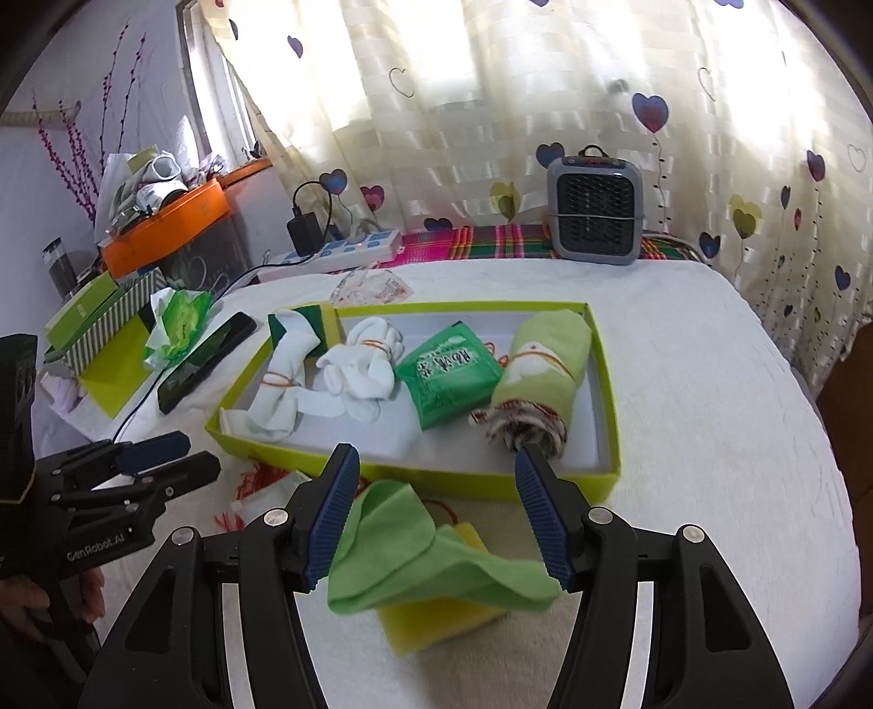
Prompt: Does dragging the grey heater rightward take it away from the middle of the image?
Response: Yes.

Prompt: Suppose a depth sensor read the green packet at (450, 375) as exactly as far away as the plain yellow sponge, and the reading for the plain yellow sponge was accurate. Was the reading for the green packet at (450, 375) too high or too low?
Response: Too low.

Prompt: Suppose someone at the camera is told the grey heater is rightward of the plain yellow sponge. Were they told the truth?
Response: Yes.

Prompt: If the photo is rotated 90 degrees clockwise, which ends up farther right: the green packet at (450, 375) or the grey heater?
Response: The grey heater.

